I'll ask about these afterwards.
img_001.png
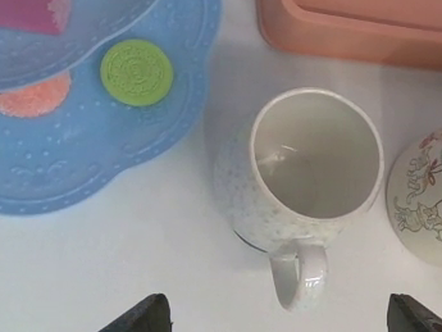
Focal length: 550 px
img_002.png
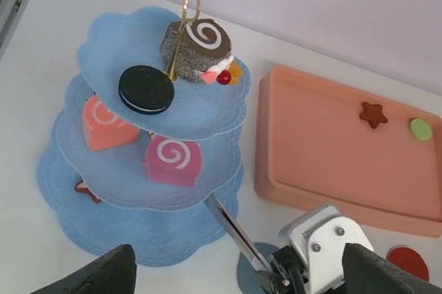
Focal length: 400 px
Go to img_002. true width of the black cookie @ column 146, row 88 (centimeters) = 5
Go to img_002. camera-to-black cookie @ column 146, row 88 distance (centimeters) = 33
